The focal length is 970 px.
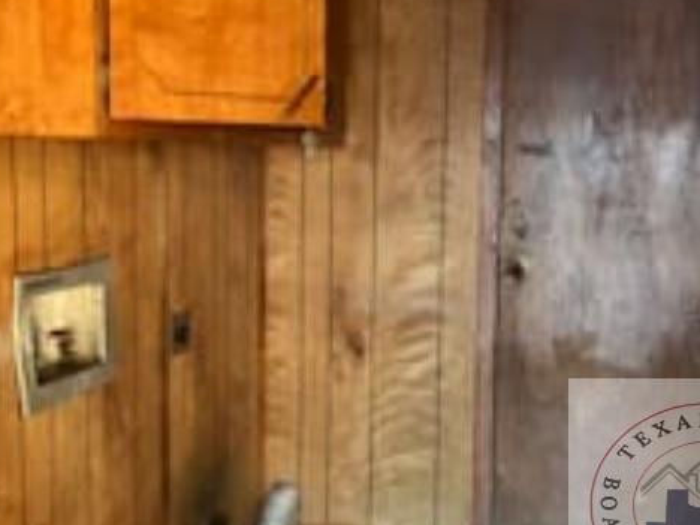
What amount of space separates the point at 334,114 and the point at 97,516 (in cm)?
132

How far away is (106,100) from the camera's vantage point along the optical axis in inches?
62.5

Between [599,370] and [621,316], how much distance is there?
18 centimetres

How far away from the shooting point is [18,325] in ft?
6.23

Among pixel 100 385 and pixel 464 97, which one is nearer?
pixel 100 385

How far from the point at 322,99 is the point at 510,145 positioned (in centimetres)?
93

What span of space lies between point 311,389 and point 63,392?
3.90 ft

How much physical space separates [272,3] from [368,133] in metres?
1.11

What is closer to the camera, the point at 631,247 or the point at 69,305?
the point at 69,305

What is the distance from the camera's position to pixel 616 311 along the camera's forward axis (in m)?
2.83

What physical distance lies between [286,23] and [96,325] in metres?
0.80

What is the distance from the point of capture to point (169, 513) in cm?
260

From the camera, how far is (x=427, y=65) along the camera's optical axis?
290 cm

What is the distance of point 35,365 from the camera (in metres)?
1.96

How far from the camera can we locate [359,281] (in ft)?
10.00

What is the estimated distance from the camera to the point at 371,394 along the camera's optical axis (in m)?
3.08

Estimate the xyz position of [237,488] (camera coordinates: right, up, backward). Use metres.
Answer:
(-0.35, -0.70, -3.03)

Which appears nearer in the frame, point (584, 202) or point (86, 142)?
point (86, 142)

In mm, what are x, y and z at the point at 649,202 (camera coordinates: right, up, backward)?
(859, 171, -2765)

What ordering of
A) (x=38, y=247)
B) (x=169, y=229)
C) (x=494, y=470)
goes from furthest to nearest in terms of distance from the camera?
1. (x=494, y=470)
2. (x=169, y=229)
3. (x=38, y=247)

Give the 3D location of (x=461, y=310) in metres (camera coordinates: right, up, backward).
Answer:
(0.34, -0.15, -2.95)

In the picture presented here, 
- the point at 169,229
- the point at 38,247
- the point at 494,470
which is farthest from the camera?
the point at 494,470

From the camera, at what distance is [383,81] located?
295cm
